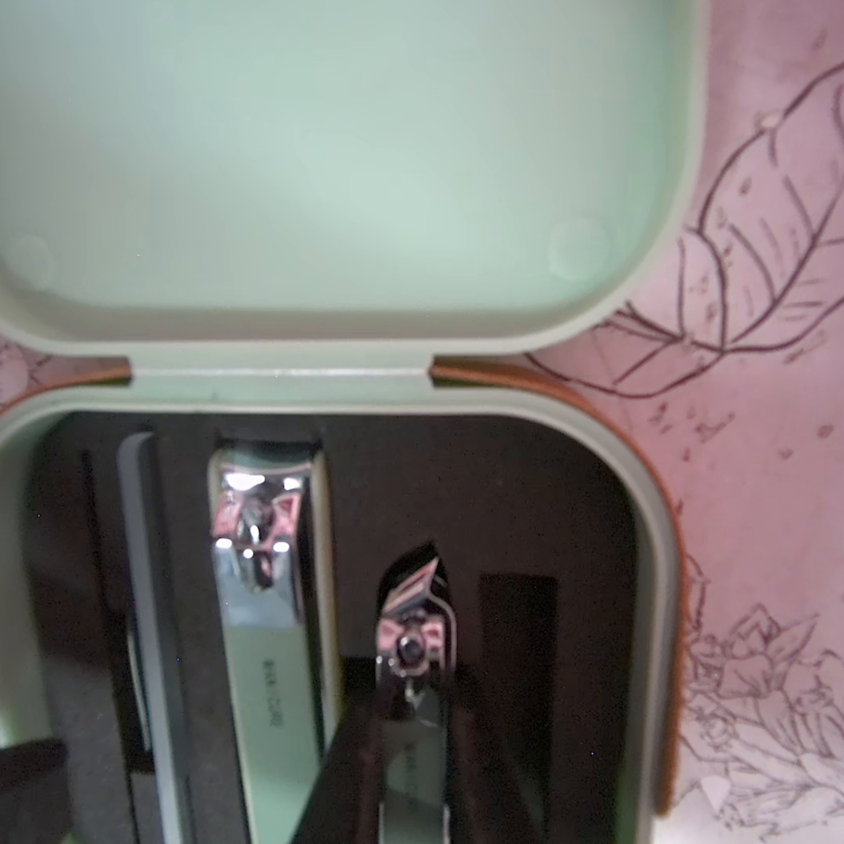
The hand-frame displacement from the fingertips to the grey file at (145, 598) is 4 cm to the left, 2 cm up and 0 cm back.
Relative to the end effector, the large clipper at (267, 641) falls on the left.
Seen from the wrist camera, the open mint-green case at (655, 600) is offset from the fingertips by 3 cm to the right.
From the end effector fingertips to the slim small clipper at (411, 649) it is 2 cm.
